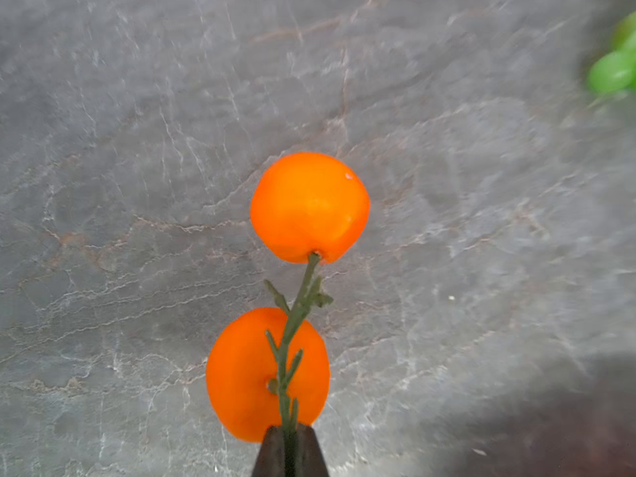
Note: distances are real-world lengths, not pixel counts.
| the spot at column 555, row 421 to the spot at column 109, row 458 straight line | 24 cm |
| d(the spot at column 81, row 323, the spot at column 278, row 381) | 16 cm |
| shallower of the spot at column 81, row 323 and the spot at column 278, row 381 | the spot at column 278, row 381 |
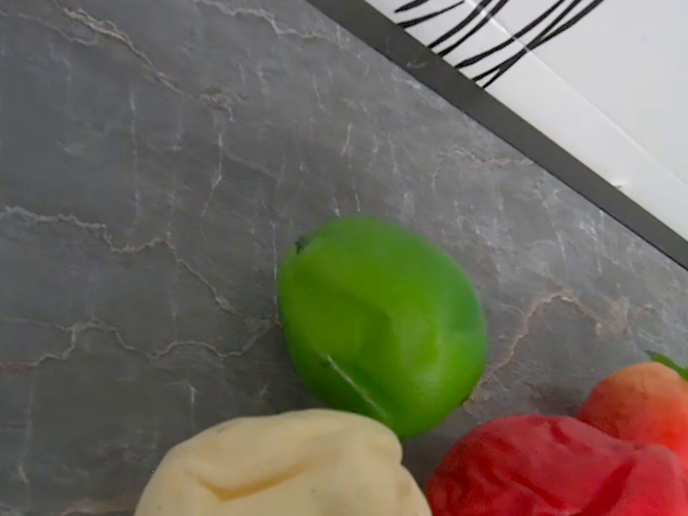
| the spot at column 555, row 293 to the spot at column 8, row 12 straight line | 22 cm |
| d(the spot at column 253, row 34, the spot at column 660, row 300) | 24 cm |
| shallower of the spot at column 253, row 34 and the spot at column 660, row 300 | the spot at column 253, row 34 |
